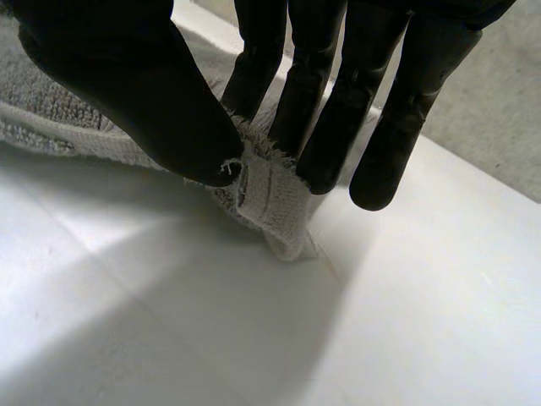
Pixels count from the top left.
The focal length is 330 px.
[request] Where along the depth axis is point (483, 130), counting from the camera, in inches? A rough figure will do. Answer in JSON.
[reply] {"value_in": 20}
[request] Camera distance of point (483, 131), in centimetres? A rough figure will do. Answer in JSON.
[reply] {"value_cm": 51}
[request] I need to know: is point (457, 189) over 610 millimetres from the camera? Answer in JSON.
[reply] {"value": false}
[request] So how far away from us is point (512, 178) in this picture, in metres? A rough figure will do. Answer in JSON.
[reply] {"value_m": 0.51}
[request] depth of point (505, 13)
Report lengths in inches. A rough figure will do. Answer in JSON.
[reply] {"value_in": 18}
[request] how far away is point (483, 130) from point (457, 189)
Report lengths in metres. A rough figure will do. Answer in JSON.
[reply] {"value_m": 0.15}
